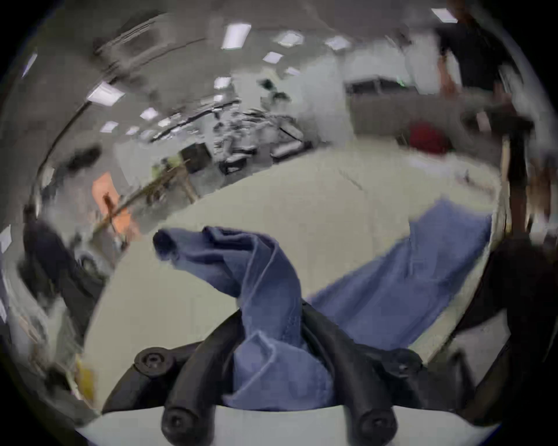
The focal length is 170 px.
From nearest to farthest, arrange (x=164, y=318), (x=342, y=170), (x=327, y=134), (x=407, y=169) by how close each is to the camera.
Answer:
(x=164, y=318) < (x=407, y=169) < (x=342, y=170) < (x=327, y=134)

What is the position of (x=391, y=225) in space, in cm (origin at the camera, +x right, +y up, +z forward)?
(23.4, -0.4, 29.2)

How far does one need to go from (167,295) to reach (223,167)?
3574 mm

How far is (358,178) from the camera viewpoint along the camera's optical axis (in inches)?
20.18

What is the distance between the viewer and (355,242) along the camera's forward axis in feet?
0.968

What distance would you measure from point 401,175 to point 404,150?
334mm

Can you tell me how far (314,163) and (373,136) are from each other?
587mm

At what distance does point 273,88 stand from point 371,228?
2.737m

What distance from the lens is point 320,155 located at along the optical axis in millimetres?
916

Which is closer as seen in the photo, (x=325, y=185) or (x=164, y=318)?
(x=164, y=318)

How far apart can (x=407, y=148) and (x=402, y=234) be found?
0.670m

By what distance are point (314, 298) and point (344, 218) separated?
0.209 meters

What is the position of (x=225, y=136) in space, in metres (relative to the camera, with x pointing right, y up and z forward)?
(-1.210, 1.942, 3.244)

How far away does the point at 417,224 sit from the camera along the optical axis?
262 mm

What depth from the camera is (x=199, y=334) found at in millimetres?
236

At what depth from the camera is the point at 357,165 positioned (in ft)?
2.003

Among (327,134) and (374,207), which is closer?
(374,207)

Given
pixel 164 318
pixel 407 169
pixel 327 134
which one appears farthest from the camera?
pixel 327 134

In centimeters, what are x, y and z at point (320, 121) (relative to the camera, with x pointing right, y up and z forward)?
(83.2, 208.2, 289.8)

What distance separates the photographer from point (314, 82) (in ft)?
7.636

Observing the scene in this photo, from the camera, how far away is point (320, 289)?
0.794ft

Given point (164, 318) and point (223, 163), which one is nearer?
point (164, 318)

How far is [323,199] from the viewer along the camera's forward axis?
475 mm
